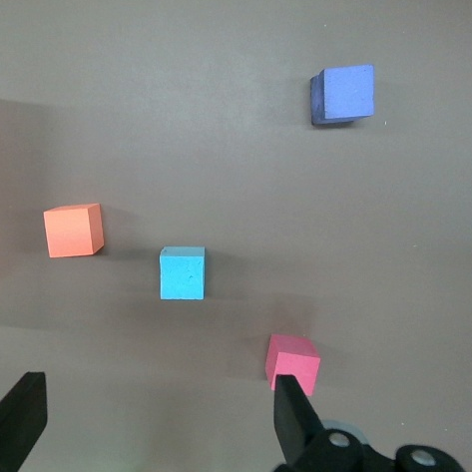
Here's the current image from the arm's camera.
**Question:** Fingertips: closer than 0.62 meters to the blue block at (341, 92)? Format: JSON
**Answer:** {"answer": true}

